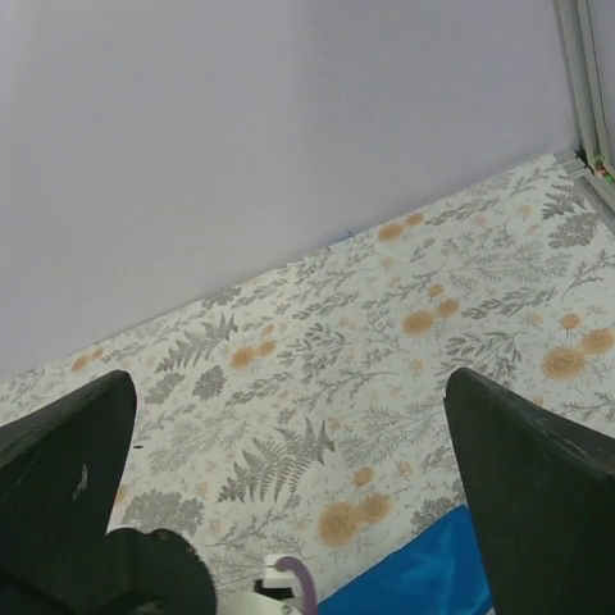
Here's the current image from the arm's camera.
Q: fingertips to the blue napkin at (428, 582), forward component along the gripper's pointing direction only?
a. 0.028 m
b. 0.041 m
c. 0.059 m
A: b.
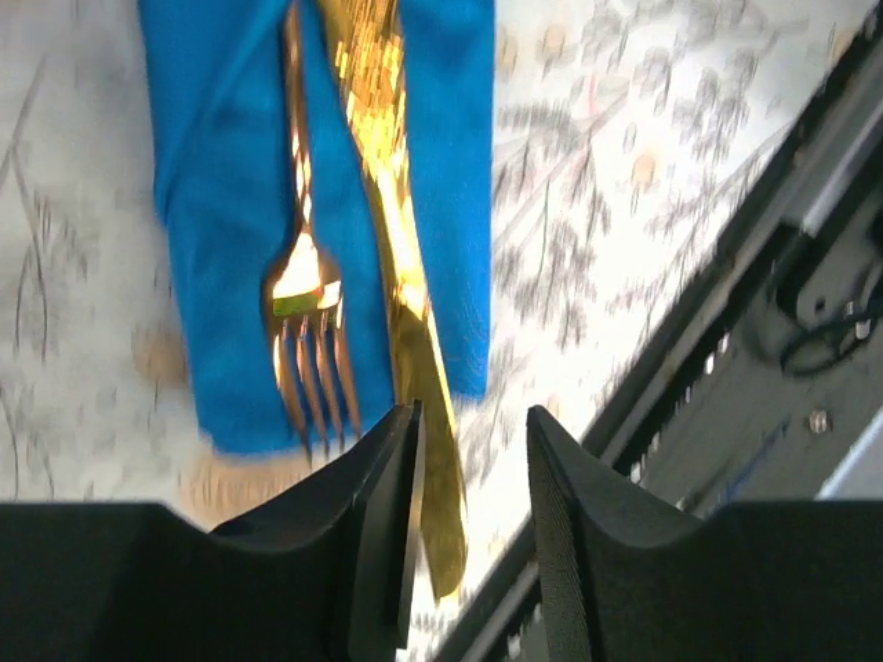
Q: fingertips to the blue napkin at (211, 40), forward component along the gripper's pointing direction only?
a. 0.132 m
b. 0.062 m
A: b.
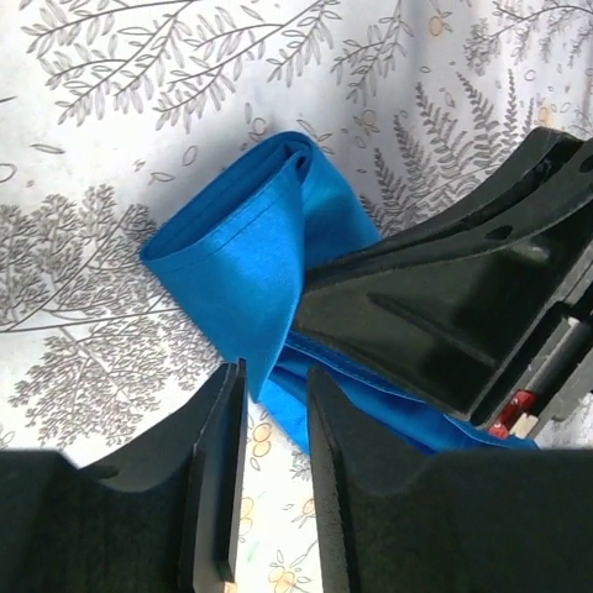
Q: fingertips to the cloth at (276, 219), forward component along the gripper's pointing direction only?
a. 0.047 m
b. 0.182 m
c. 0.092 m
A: a.
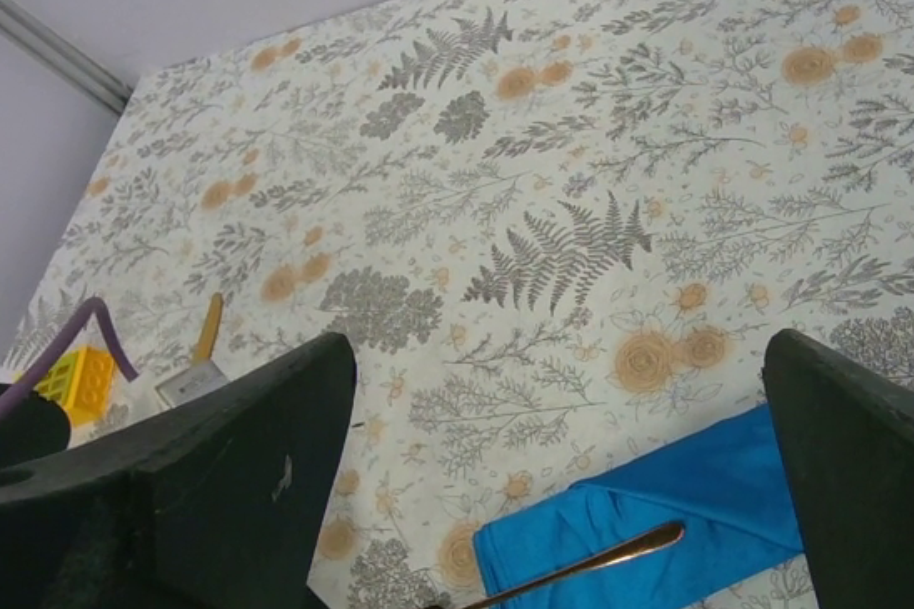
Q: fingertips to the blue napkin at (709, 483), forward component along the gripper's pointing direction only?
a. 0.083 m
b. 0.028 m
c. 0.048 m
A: a.
